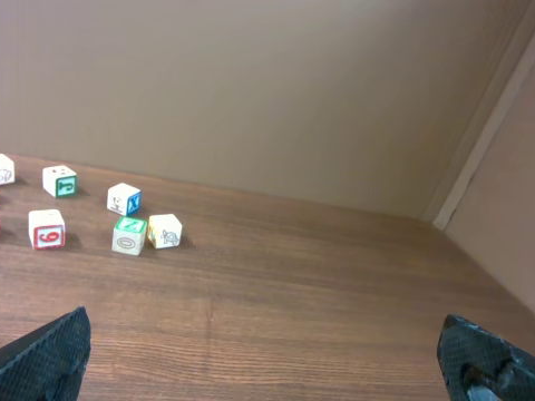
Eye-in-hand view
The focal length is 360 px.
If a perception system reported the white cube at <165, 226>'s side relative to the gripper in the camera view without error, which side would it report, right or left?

left

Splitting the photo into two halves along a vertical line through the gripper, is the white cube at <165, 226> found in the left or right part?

left

